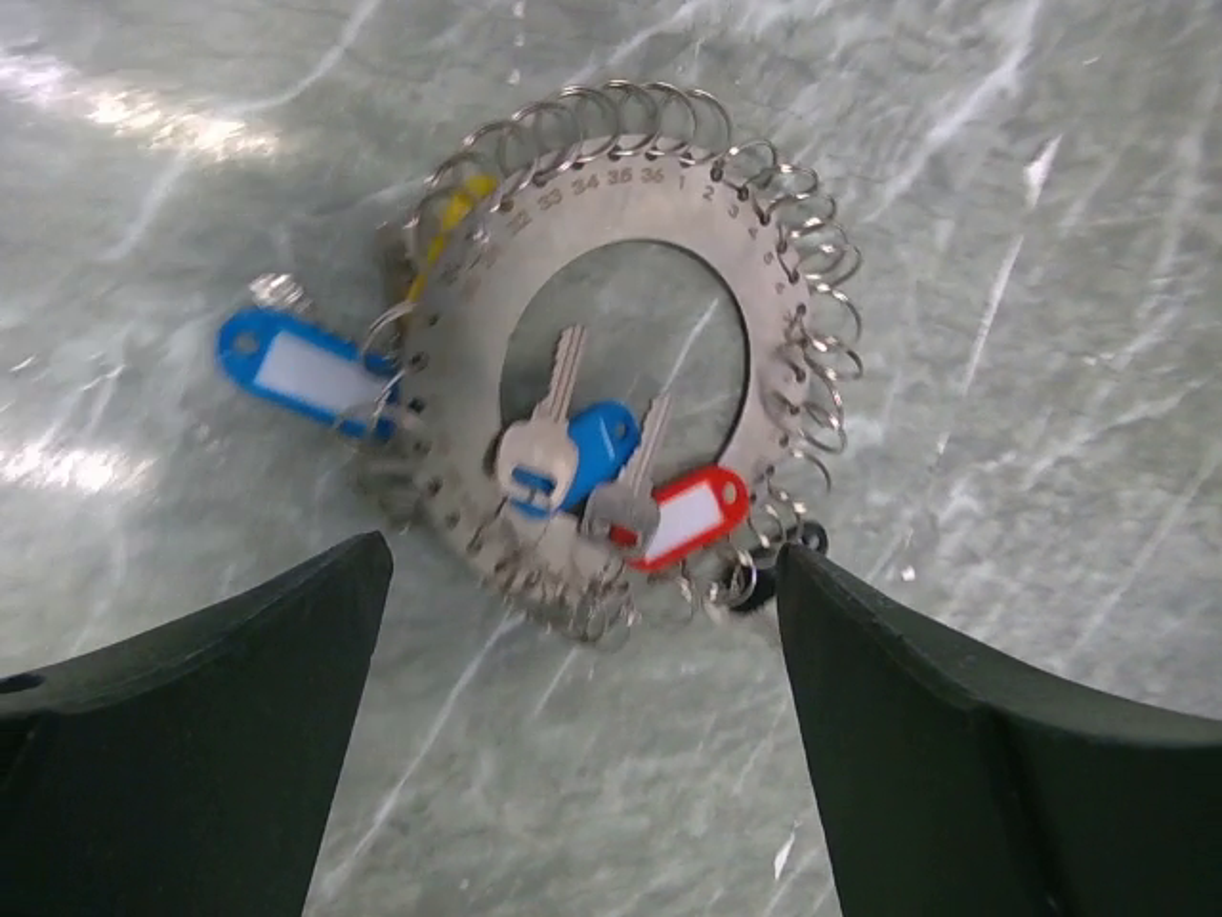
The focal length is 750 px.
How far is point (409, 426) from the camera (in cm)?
19.3
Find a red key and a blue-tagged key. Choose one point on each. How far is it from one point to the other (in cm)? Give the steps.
Red key: pixel (701, 505), depth ≈ 24.3 cm
Blue-tagged key: pixel (281, 358), depth ≈ 18.6 cm
Difference in the image plane ≈ 11.9 cm
Depth difference = 24.3 - 18.6 = 5.7 cm
Total distance = sqrt(difference in the image plane^2 + depth difference^2) = sqrt(11.9^2 + 5.7^2) = 13.2 cm
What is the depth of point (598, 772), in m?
0.27
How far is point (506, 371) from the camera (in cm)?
21.4
